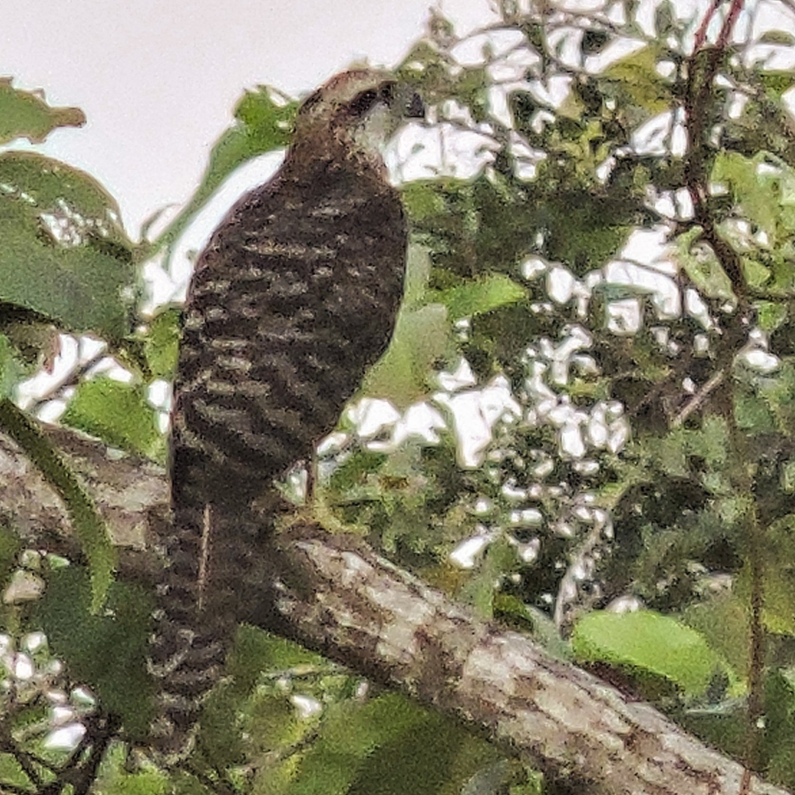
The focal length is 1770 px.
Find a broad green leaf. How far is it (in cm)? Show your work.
Position in the image: (235, 152)
Edges: (159, 247), (276, 99)
Size in the image = √((276 − 159)² + (247 − 99)²) = 189 px
True size ≈ 12.0 cm
Distance from the camera = focal length × true size ÷ size in the image = 1770 × 12.0 ÷ 189 = 112.4 cm
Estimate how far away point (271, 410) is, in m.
1.021
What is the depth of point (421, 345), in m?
1.100
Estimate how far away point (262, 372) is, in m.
1.030
